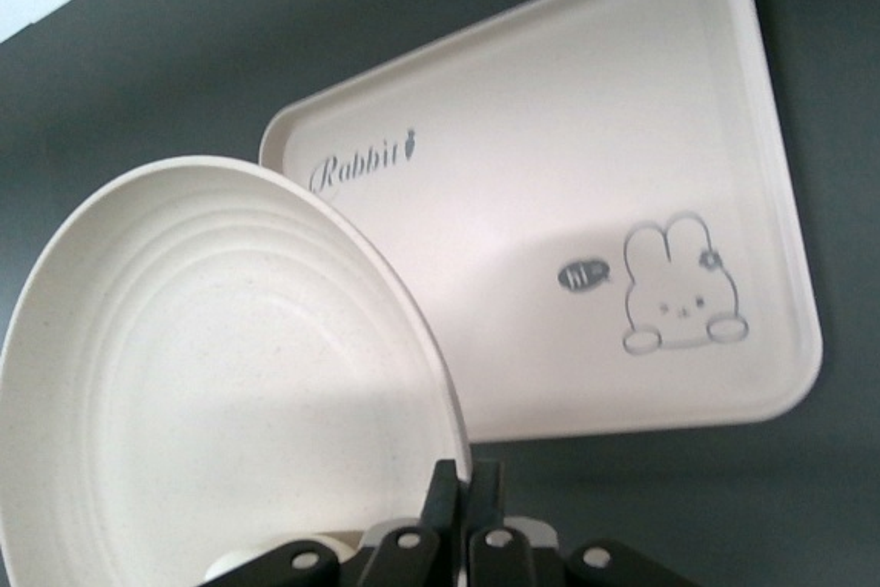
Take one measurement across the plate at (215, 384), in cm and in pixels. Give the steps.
Actual size ≈ 12.1 cm
Edge pixels: (112, 182), (254, 547)
Size in the image = √((254 - 112)² + (547 - 182)²) = 392 px
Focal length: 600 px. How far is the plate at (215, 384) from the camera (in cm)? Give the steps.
Distance from the camera = focal length × actual size / size in the image = 600 × 12.1 / 392 = 18.5 cm
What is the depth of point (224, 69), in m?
0.405
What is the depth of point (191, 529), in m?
0.197
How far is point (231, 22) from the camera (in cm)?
40.1
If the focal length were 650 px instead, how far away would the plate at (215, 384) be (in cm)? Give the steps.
Distance from the camera = focal length × actual size / size in the image = 650 × 12.1 / 392 = 20.1 cm
